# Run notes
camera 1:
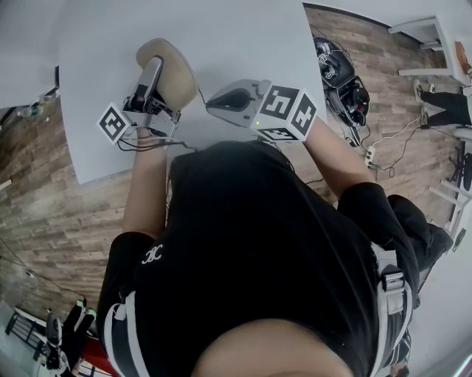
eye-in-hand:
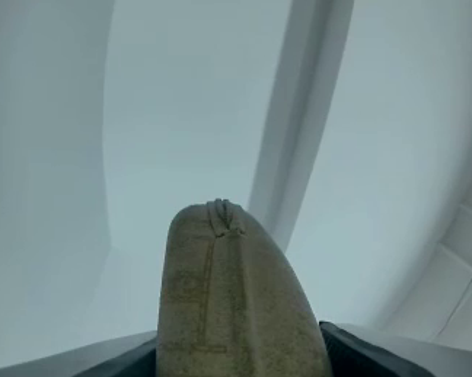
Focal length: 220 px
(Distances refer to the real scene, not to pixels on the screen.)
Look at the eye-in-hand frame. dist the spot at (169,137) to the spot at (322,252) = 34.3 inches
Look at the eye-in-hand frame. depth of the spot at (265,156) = 35.5 inches
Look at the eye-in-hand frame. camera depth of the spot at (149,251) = 36.6 inches
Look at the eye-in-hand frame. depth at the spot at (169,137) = 30.6 inches
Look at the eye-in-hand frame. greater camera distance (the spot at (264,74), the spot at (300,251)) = the spot at (300,251)
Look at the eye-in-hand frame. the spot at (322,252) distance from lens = 40.1 inches
